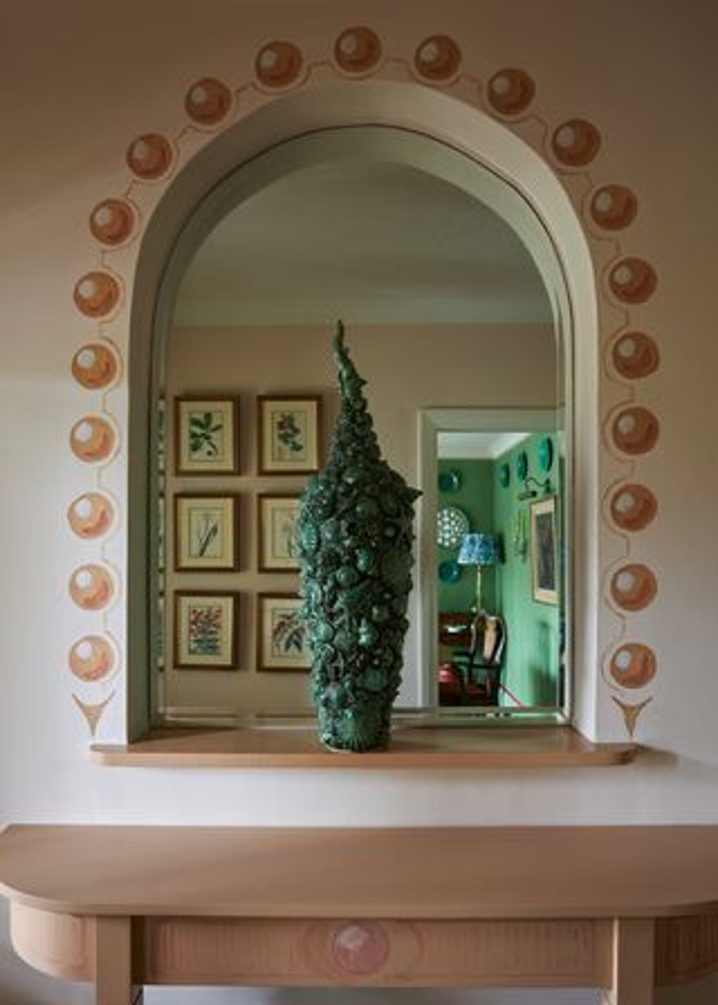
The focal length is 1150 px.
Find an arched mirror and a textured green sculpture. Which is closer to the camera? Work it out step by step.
Arched mirror: at (429, 407), depth: about 216.4 cm
Textured green sculpture: at (353, 573), depth: about 195.6 cm
Depths: 195.6 < 216.4
Answer: textured green sculpture
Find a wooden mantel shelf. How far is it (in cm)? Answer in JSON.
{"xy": [393, 757], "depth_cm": 198.1}
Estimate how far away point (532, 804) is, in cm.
204.2
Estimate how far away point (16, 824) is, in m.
2.039
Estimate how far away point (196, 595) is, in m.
2.147
